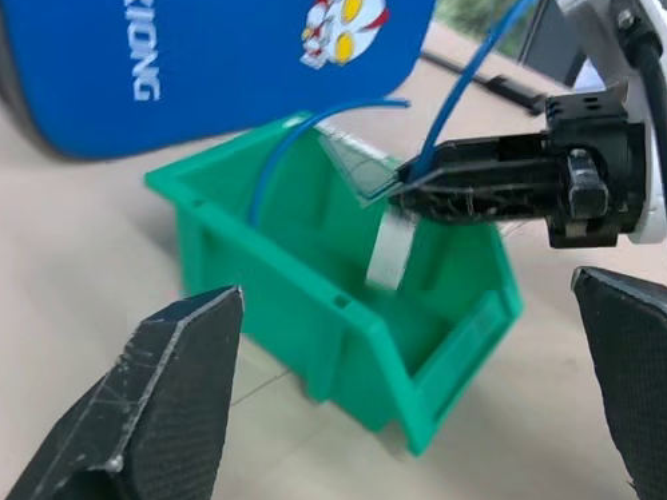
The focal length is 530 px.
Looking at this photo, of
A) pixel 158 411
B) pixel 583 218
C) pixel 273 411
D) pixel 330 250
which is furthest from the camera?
pixel 330 250

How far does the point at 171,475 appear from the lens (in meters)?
0.067

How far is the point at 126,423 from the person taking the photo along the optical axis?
2.42 inches

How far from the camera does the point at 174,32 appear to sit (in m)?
0.322

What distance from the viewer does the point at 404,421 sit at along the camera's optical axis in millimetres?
206

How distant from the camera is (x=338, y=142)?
288 mm

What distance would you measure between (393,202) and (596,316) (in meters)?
0.162

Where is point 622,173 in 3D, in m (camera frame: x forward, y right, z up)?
(0.192, 0.107, 0.029)

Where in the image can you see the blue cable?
[467,75]

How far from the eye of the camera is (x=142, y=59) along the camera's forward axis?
0.318 m

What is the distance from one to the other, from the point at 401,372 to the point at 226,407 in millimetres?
125

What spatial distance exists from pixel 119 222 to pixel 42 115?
0.073m

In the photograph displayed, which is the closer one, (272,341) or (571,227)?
(571,227)

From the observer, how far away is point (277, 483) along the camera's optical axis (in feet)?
0.723

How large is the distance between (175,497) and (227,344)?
0.029 m

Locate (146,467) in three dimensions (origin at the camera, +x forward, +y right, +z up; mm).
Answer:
(62, -22, -25)

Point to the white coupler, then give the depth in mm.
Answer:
(389, 250), 254 mm

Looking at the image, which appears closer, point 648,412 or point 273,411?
point 648,412

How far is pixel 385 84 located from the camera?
48.3 centimetres
